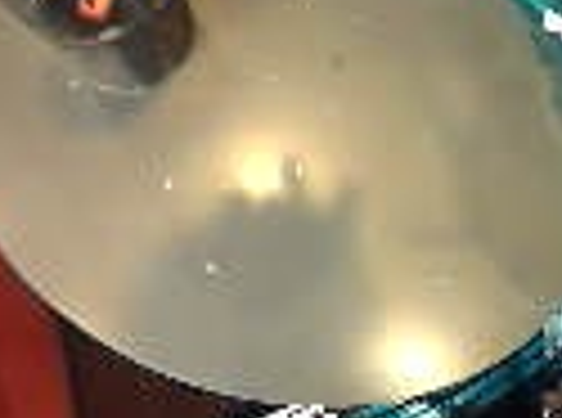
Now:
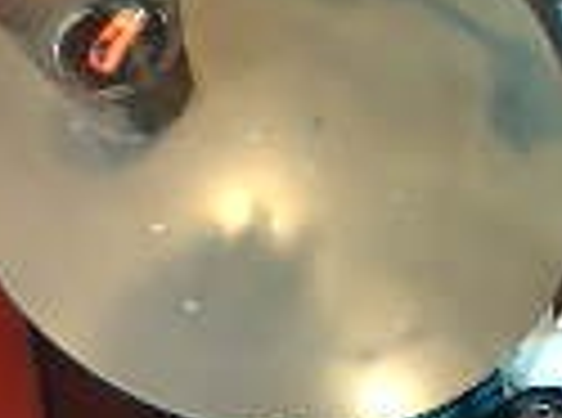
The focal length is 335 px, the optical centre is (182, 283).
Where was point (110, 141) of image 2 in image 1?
[111, 97]
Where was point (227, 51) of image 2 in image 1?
out of view
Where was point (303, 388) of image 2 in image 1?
[339, 353]
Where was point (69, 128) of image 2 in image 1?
[67, 87]
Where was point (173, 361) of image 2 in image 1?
[194, 329]
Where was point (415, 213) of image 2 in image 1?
[450, 155]
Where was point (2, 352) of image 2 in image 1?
[25, 335]
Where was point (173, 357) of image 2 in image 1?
[193, 325]
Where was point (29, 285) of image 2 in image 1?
[36, 258]
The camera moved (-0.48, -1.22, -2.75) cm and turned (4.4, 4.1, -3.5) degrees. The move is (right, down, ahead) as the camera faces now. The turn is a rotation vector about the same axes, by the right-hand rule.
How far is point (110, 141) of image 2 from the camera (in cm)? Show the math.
Match in image 1: (111, 97)
Lens distortion: too large to triangulate
Estimated depth ≈ 32.6 cm
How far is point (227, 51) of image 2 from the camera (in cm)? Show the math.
Match in image 1: out of view, so can't triangulate
Estimated depth ≈ 31.1 cm
